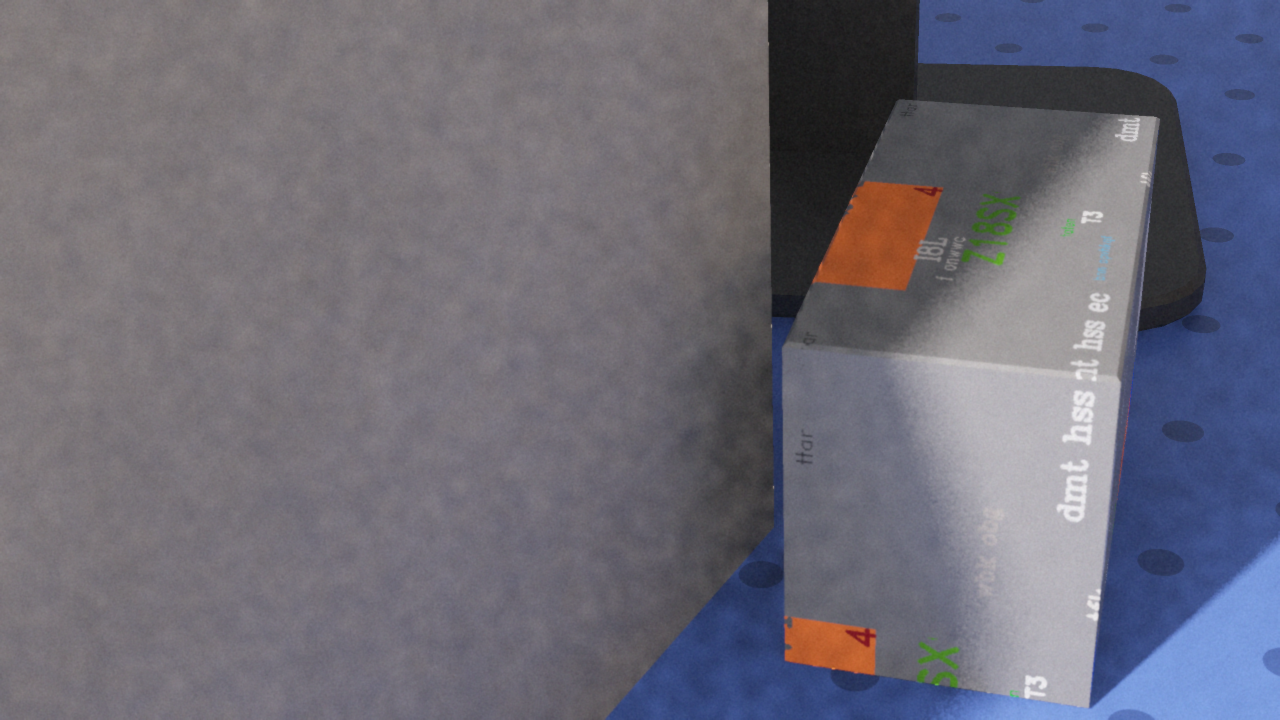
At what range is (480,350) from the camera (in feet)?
0.962

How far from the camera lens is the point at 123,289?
0.221 m

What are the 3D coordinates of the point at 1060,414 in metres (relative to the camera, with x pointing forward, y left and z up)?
(0.327, -0.075, -0.010)

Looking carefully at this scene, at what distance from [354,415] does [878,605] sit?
0.134 meters

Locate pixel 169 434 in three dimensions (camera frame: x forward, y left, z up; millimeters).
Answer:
(234, 60, -10)

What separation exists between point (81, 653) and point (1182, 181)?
39.6 centimetres

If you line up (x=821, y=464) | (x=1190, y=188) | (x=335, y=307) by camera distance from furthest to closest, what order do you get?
1. (x=1190, y=188)
2. (x=821, y=464)
3. (x=335, y=307)

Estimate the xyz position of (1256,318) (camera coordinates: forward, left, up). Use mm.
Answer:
(488, -164, 11)

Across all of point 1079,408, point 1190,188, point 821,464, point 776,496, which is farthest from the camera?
point 1190,188

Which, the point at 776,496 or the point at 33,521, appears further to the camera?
the point at 776,496

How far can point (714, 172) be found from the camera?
0.350m

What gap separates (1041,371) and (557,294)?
87mm

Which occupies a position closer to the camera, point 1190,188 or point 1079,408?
point 1079,408

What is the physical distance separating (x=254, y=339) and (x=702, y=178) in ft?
0.408

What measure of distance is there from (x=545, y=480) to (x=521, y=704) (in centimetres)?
4.3

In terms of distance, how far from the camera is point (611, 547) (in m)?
0.348

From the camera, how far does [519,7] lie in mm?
281

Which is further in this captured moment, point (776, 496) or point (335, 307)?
point (776, 496)

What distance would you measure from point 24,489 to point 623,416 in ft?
0.471

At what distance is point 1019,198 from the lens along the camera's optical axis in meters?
0.384

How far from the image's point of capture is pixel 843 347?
334 millimetres

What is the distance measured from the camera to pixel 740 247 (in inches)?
14.48

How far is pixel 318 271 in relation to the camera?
0.253m
